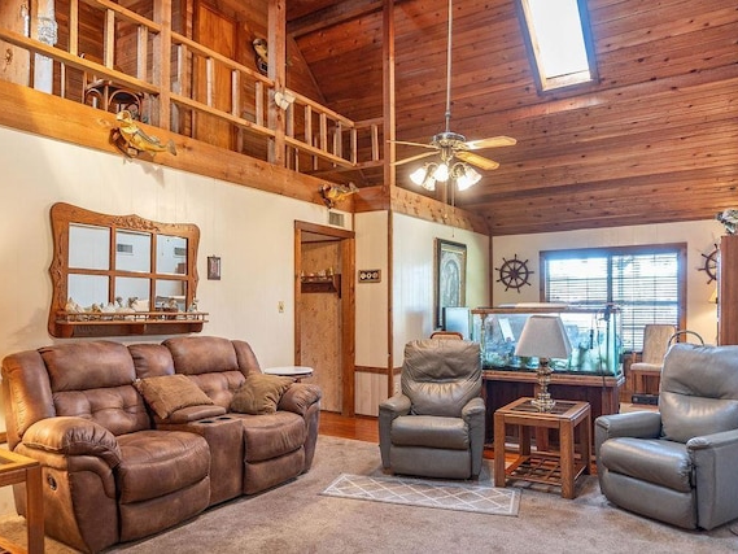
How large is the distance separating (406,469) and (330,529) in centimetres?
111

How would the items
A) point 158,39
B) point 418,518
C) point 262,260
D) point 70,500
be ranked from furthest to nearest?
point 262,260 → point 158,39 → point 418,518 → point 70,500

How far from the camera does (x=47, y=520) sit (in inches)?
128

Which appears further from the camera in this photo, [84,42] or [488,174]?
[488,174]

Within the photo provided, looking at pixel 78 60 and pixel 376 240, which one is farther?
pixel 376 240

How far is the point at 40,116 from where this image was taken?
387 cm

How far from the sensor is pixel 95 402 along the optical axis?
146 inches

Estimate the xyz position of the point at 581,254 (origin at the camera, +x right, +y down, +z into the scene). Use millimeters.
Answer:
(3290, -342, 9003)

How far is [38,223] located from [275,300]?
2.39 meters

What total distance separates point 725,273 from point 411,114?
4340 mm

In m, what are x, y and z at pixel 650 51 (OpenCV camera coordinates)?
(3.07, -2.46, 6.35)

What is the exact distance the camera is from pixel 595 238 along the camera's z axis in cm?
887

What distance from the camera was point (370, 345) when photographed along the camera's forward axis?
266 inches

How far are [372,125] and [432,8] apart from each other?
1.54 metres

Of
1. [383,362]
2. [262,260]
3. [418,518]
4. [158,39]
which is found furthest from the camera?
[383,362]

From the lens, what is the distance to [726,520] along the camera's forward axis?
354cm

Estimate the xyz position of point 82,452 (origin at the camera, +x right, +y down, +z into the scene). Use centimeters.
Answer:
(-153, 93, 305)

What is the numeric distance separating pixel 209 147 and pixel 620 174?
5337mm

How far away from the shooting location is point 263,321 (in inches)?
222

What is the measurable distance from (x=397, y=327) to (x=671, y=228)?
14.5 ft

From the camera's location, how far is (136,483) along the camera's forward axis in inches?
126

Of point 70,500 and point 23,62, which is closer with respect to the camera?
point 70,500

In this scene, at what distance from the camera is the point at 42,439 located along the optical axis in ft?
10.2
